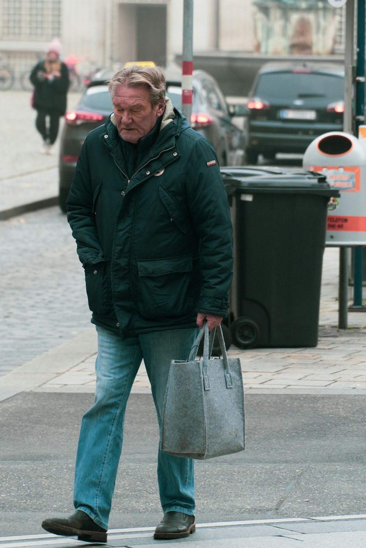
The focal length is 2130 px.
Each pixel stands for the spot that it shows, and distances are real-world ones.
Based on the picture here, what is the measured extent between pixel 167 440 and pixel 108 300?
22.9 inches

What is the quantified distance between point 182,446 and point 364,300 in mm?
9758

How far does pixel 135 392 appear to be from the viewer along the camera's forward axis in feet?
40.1

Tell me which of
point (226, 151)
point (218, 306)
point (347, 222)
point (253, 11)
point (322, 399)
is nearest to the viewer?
point (218, 306)

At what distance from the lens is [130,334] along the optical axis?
7.63 m

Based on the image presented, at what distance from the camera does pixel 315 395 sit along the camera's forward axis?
1182cm

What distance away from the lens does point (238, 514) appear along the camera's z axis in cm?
841

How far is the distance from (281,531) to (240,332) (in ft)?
20.7

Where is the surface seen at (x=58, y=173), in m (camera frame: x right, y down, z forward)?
(-1.97, -1.58, 33.59)

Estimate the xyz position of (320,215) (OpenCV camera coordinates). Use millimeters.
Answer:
(881, -376, 13680)

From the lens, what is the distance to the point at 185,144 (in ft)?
24.8

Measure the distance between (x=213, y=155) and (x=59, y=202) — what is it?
2285cm

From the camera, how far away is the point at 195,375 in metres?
7.39

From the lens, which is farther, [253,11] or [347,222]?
[253,11]

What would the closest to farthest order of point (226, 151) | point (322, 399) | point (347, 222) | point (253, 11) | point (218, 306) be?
point (218, 306) → point (322, 399) → point (347, 222) → point (226, 151) → point (253, 11)

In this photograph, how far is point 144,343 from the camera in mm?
7727

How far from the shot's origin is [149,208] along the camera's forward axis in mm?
7496

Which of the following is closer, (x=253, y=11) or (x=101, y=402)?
(x=101, y=402)

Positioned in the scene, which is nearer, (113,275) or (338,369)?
(113,275)

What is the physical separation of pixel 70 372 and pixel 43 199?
1654 cm

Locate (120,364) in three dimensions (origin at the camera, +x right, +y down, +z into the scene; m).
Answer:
(-0.23, 0.33, 7.76)

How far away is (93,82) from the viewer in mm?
28203

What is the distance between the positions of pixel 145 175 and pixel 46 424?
371cm
